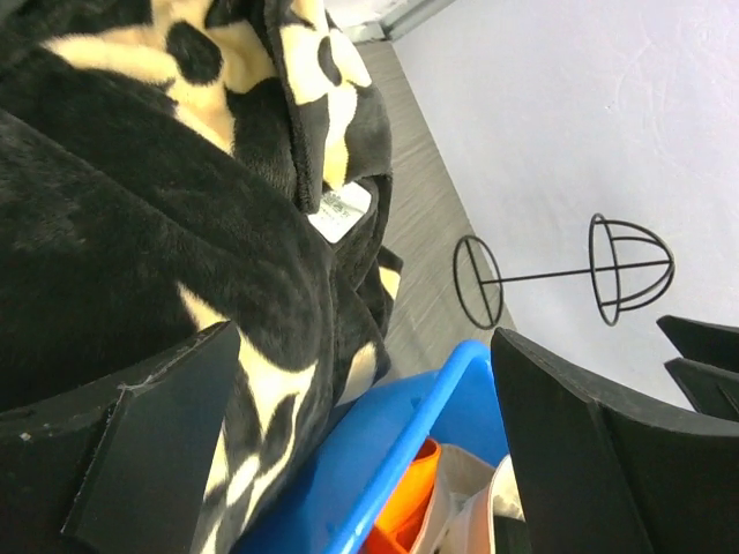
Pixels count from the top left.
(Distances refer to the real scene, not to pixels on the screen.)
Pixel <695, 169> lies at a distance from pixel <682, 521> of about 66 centimetres.
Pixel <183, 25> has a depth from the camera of 21 centimetres.
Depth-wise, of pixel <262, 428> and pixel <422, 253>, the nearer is pixel <262, 428>.
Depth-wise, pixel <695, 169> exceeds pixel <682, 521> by 52 centimetres.
